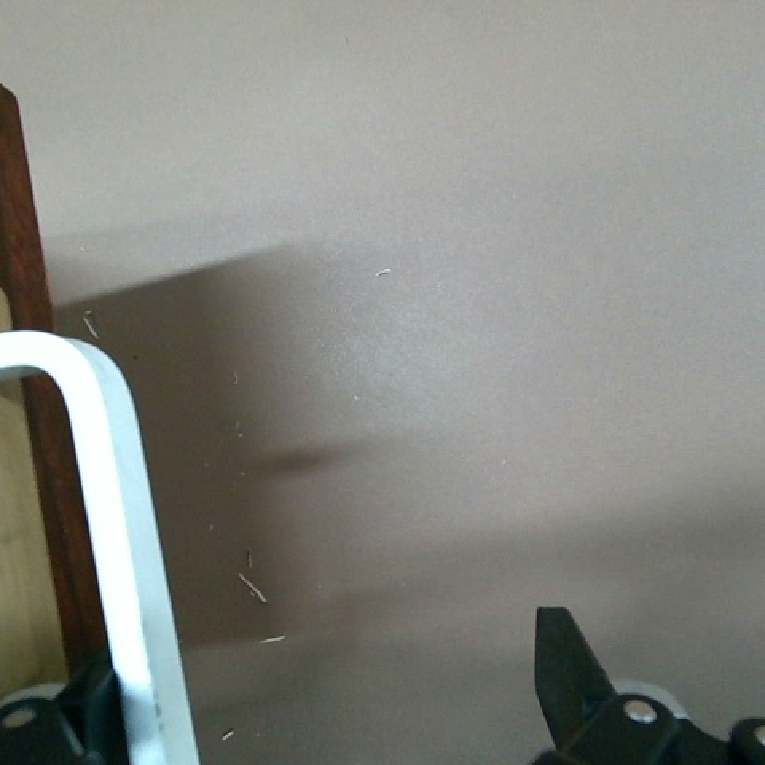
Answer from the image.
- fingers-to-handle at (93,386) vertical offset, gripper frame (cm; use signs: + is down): -6.6
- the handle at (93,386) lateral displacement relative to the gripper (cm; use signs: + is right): -5.0
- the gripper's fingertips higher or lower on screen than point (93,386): lower
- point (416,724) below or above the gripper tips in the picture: below
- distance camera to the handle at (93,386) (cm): 12.3
